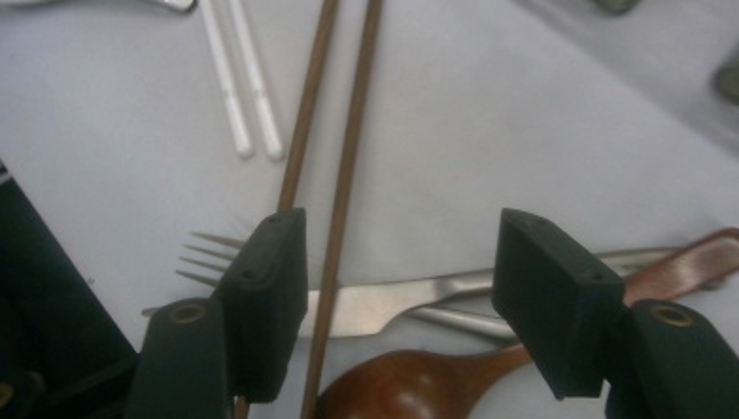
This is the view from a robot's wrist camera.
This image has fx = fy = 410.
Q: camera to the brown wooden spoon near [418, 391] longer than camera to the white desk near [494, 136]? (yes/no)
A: no
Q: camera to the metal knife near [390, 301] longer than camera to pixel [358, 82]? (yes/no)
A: no
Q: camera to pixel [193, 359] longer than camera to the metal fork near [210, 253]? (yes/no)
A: no
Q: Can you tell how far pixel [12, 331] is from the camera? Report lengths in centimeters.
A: Maybe 21.6 centimeters.
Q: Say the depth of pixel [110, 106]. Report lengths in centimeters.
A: Pixel [110, 106] sits about 20.8 centimeters away.
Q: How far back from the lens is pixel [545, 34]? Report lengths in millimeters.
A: 201 millimeters or so.
